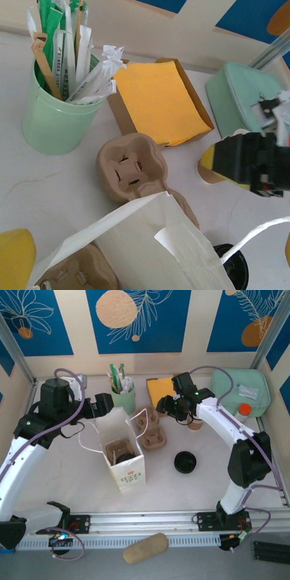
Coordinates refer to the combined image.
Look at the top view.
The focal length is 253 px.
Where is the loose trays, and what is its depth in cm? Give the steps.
Pixel: (133, 169)
Edge pixels: (119, 202), (167, 177)
Size in pixels = √((167 − 119)² + (202 − 177)²) = 54 px
Actual size ≈ 8.9 cm
Depth = focal length × actual size ÷ size in pixels = 253 × 8.9 ÷ 54 = 41.7 cm
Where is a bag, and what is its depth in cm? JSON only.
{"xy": [162, 251], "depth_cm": 24.3}
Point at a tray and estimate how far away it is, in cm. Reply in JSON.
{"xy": [75, 279], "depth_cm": 36.8}
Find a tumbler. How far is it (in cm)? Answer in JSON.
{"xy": [55, 119], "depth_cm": 34.0}
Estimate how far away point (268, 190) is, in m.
0.303
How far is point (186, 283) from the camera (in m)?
0.236
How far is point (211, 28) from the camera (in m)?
0.670
